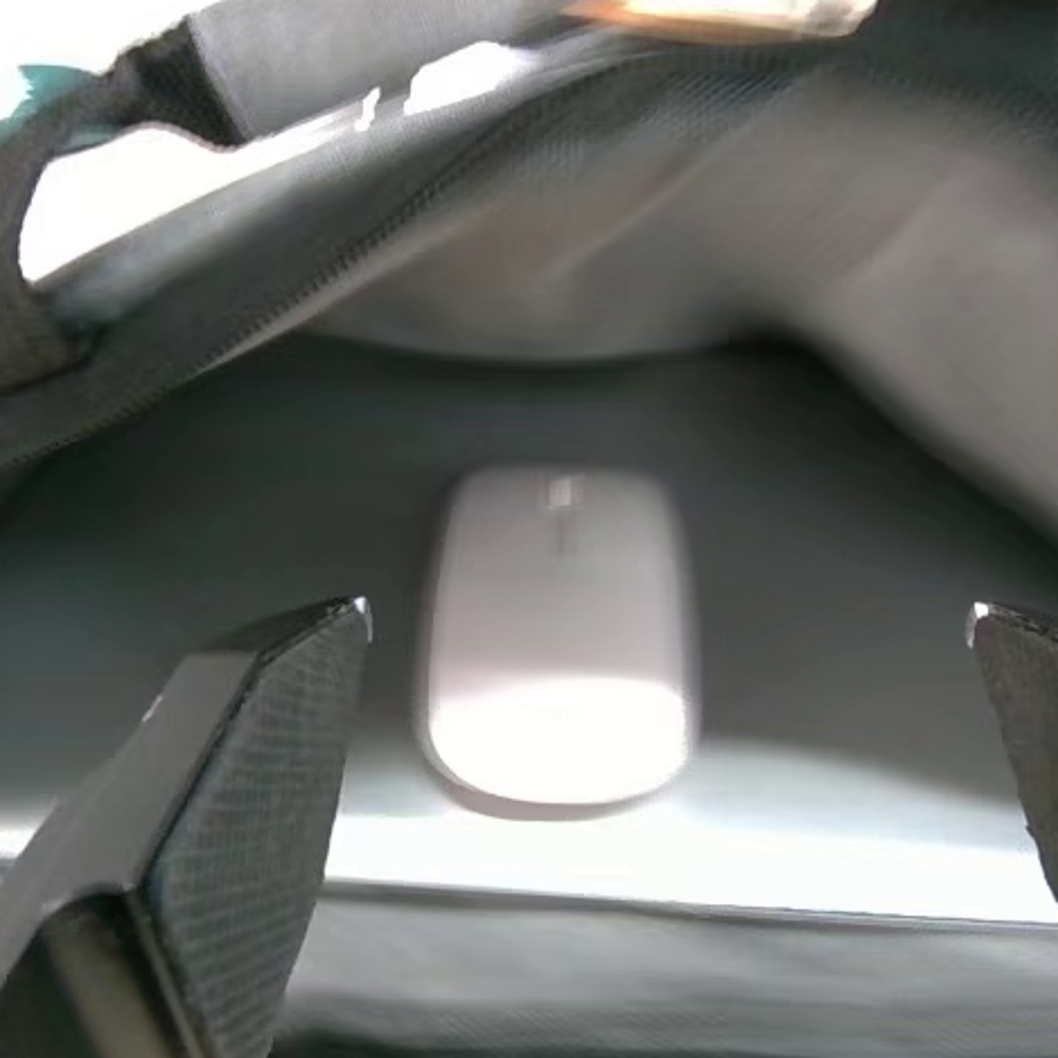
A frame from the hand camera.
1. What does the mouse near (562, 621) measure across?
6.1 cm
